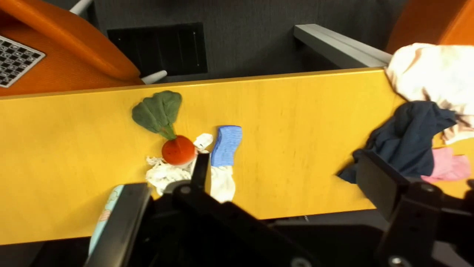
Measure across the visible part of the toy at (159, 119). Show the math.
True size ≈ 16.4 cm
Edges: (153, 95), (172, 164)
Apparent size = √((172 − 153)² + (164 − 95)²) = 72 px
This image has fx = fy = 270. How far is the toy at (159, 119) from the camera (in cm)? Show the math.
Distance = focal length × true size / apparent size = 270 × 16.4 / 72 = 61.5 cm
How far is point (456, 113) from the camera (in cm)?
64.9
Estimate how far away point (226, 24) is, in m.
1.265
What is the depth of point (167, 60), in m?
1.324
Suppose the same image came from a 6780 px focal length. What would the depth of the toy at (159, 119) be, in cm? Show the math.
Distance = focal length × true size / apparent size = 6780 × 16.4 / 72 = 1544.3 cm
